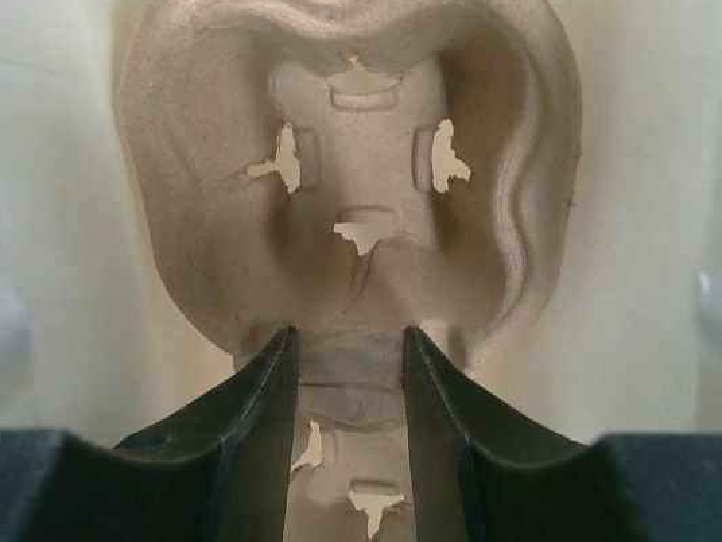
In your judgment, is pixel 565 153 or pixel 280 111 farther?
pixel 280 111

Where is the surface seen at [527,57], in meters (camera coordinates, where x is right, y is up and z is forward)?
(0.035, 0.045, 0.112)

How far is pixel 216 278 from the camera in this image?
0.147 metres

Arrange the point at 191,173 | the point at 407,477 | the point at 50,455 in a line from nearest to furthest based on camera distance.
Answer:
the point at 50,455 < the point at 191,173 < the point at 407,477

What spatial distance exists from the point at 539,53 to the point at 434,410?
0.253 feet

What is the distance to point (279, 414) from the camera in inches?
4.06

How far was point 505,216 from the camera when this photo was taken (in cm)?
12.7

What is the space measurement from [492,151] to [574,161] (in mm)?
19

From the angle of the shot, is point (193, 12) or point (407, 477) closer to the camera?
point (193, 12)

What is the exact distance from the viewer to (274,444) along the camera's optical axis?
0.321 feet

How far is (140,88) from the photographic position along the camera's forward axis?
0.121 meters

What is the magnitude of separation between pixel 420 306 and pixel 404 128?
53 mm

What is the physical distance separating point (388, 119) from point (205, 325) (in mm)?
80

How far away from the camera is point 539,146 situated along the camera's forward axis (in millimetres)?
118

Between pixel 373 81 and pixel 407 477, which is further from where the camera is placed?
pixel 407 477

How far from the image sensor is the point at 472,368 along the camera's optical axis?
0.140 metres

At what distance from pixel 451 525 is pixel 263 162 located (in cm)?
11.2

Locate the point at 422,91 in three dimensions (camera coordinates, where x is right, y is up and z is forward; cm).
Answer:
(1.7, 5.1, 15.1)

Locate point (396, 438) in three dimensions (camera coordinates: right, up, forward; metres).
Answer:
(0.013, -0.063, 0.199)

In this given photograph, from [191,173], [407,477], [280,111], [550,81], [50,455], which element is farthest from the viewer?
[407,477]

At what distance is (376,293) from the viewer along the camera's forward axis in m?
0.154

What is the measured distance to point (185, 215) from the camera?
13.6 cm

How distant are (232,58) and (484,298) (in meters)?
0.089
